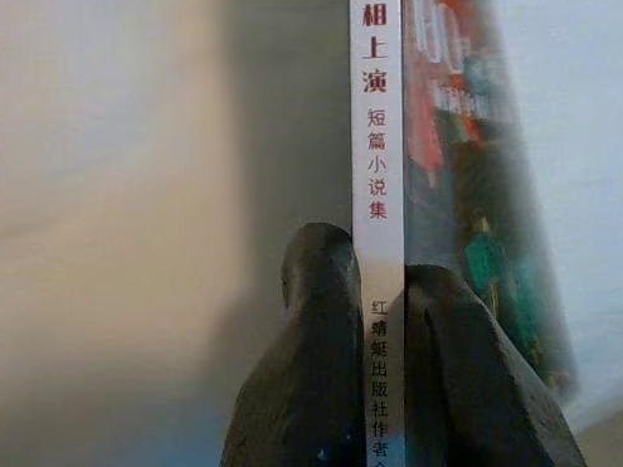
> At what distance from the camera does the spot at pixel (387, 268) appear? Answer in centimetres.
Approx. 8.6 centimetres.
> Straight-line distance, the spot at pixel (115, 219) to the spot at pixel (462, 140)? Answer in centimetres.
Approx. 10.7 centimetres.
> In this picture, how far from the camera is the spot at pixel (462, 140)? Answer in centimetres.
Approx. 15.7 centimetres.
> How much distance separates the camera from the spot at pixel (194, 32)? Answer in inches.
Approx. 7.3 inches.
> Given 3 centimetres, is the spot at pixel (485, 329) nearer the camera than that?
No.
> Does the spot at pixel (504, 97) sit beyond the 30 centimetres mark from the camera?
No.
